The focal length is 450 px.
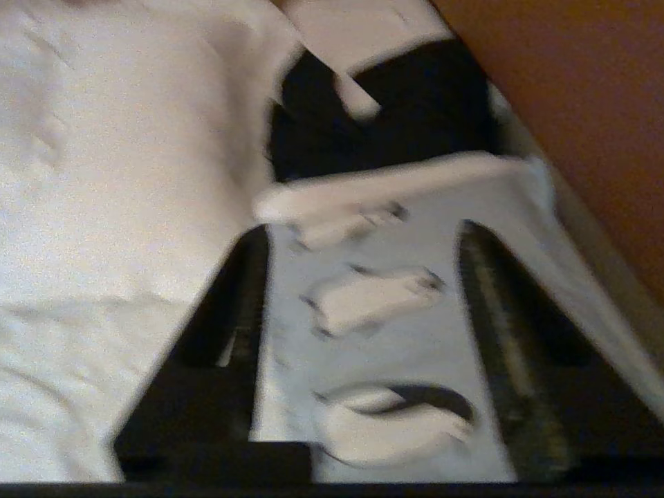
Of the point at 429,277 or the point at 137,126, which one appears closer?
the point at 429,277

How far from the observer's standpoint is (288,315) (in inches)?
18.29

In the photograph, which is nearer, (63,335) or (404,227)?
(404,227)

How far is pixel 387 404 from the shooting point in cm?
34.4

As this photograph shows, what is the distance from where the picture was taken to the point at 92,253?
0.691 meters

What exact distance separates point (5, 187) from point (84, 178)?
14.6 centimetres

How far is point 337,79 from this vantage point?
1.006 metres

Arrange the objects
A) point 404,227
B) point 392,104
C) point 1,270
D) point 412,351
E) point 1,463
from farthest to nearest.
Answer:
point 392,104, point 1,270, point 1,463, point 404,227, point 412,351

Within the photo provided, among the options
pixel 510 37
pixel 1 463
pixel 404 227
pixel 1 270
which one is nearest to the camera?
pixel 404 227

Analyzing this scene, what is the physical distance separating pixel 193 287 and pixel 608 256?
606mm

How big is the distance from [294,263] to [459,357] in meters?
0.220

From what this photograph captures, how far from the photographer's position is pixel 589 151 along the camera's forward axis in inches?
24.42

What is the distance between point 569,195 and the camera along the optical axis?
0.679 m

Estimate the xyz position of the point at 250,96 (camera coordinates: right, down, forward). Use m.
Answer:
(-0.189, -0.353, 1.045)

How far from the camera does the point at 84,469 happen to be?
21.79 inches

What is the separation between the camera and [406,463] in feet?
1.020

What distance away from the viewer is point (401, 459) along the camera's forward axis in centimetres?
31.4

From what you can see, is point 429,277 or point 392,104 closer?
point 429,277

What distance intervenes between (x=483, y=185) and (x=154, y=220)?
49.0 cm

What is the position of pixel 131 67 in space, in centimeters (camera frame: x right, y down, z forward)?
(-38.4, -34.8, 86.2)

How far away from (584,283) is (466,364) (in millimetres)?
190

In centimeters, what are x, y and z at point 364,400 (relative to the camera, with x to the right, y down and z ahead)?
(2.5, 12.0, 35.4)

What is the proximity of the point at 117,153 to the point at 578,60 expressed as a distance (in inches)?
27.97
